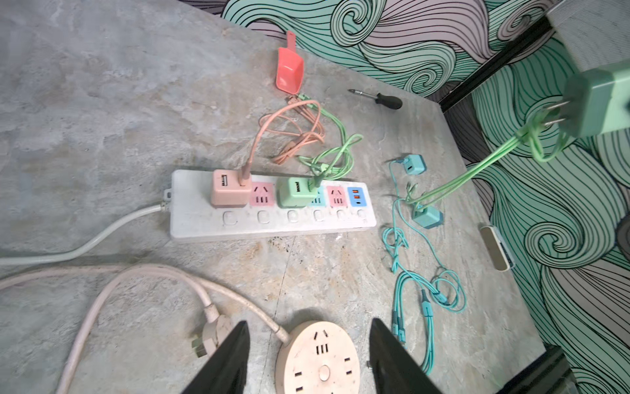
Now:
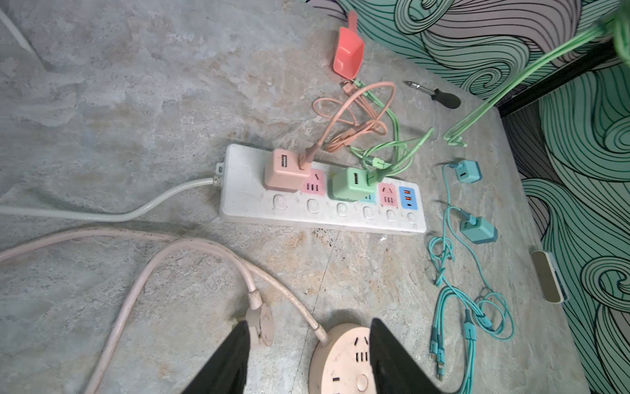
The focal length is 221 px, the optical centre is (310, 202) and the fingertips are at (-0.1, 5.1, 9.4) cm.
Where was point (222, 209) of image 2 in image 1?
[171, 232]
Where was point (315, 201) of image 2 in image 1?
[265, 212]
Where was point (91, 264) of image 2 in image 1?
[38, 306]
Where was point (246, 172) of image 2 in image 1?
[193, 195]
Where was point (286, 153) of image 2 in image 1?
[226, 172]
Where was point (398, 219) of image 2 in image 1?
[348, 217]
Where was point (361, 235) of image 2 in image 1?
[317, 237]
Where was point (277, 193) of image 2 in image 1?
[226, 210]
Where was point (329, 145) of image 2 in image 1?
[276, 158]
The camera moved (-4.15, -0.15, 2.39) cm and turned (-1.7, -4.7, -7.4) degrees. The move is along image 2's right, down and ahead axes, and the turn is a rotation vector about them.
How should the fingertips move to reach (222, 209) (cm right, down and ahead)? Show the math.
In image 1: (171, 232)
Lens distortion: small
Without the rotation = (171, 232) rotated by (1.7, 4.7, 7.4) degrees = (193, 208)
Disparity in x = 193 - 222 = -29 px
Pixels from centre = 193 - 310 = -117 px
Depth = (focal length * move right - pixels from centre * move ahead) / disparity = (221 * (-4.15) - (-117) * 2.39) / (-29) = (-917.15 - (-279.63)) / (-29) = -637.52 / (-29) = 22.0 cm
Right of the camera = (x - centre x) * depth / focal length = (222 - 310) * 22.0 / 221 = -8.8 cm
Down from the camera = (y - centre y) * depth / focal length = (209 - 202) * 22.0 / 221 = 0.7 cm
From the fingertips = (right, down, depth) - fingertips = (-8.8, 0.7, 22.0) - (-0.1, 5.1, 9.4) = (-8.7, -4.4, 12.6) cm
Would closing now pinch that exact spot? no
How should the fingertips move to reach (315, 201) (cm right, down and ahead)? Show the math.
In image 1: (265, 212)
Lens distortion: small
Without the rotation = (265, 212) rotated by (1.7, 4.7, 7.4) degrees = (283, 201)
Disparity in x = 283 - 315 = -32 px
Pixels from centre = 283 - 310 = -27 px
Depth = (focal length * move right - pixels from centre * move ahead) / disparity = (221 * (-4.15) - (-27) * 2.39) / (-32) = (-917.15 - (-64.53)) / (-32) = -852.62 / (-32) = 26.6 cm
Right of the camera = (x - centre x) * depth / focal length = (315 - 310) * 26.6 / 221 = 0.6 cm
Down from the camera = (y - centre y) * depth / focal length = (201 - 202) * 26.6 / 221 = -0.1 cm
From the fingertips = (right, down, depth) - fingertips = (0.6, -0.1, 26.6) - (-0.1, 5.1, 9.4) = (0.7, -5.2, 17.2) cm
Would closing now pinch that exact spot? no
